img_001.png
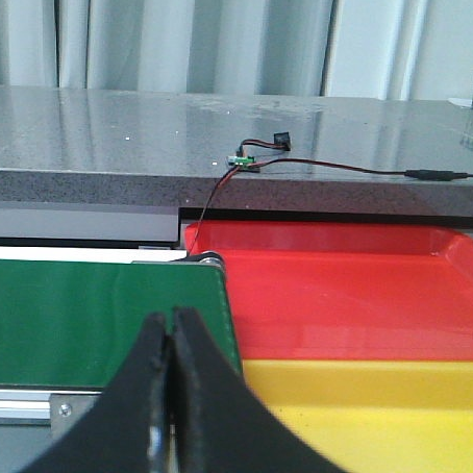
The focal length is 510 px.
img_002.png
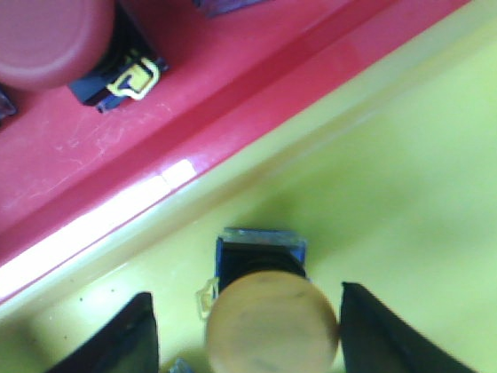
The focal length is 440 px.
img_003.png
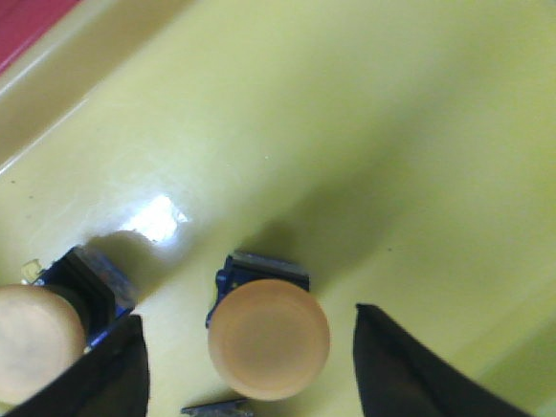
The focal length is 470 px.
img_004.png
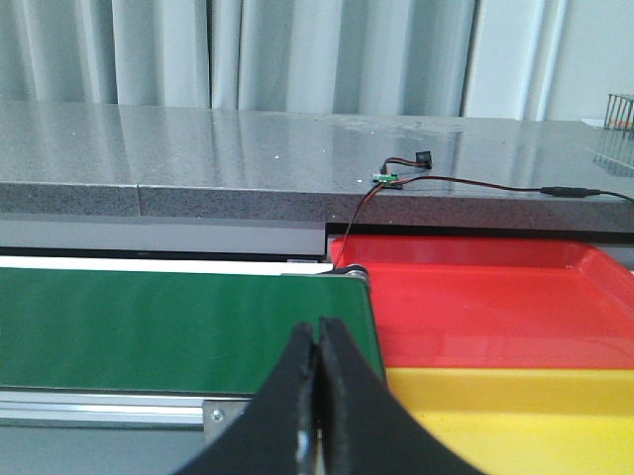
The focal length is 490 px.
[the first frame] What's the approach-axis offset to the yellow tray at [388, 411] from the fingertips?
199 mm
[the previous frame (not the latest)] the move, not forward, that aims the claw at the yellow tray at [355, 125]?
46 mm right, then 34 mm up
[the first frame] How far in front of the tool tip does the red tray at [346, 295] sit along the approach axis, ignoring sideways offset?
361 mm
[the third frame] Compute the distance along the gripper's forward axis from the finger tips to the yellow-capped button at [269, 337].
28 mm
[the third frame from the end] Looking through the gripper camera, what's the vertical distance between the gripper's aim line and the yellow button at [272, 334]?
7 mm down
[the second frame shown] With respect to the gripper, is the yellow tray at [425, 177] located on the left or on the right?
right
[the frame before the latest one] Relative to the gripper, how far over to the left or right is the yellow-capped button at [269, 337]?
4 mm right
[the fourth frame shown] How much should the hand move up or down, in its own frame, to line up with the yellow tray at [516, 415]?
192 mm down
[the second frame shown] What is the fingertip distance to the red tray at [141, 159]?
84 mm
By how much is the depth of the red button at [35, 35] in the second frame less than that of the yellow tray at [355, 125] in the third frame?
113 mm
